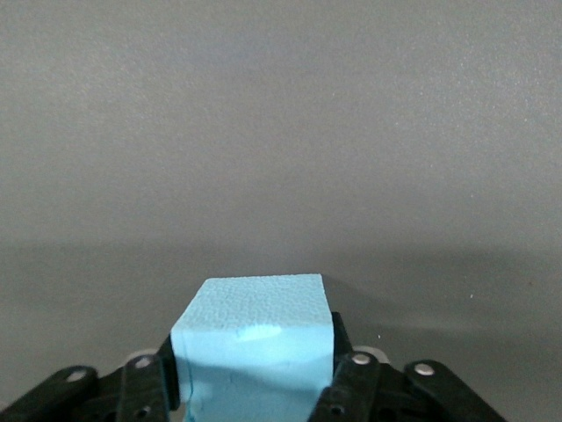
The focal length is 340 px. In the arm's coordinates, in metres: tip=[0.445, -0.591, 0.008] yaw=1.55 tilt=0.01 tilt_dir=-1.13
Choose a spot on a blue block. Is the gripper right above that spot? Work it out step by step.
Blue block: at (253, 347)
Where the gripper would land: (262, 343)
Gap right in the picture: about 0.000 m
Gap up in the picture: about 0.018 m
Picture right, in the arm's axes = (cos(yaw), sin(yaw)) = (cos(1.55), sin(1.55)) = (0.021, 1.000)
Picture up, in the arm's axes = (-sin(yaw), cos(yaw)) = (-1.000, 0.021)
Move = gap right * picture right + gap up * picture up = 0.000 * (0.021, 1.000) + 0.018 * (-1.000, 0.021) = (-0.018, 0.000) m
Goal = tip + move = (0.445, -0.591) + (-0.018, 0.000) = (0.427, -0.591) m
Length of the move = sqrt((-0.018)^2 + 0.000^2) = 0.018 m
Lined up (within 0.02 m)? 0.018 < 0.02, so yes
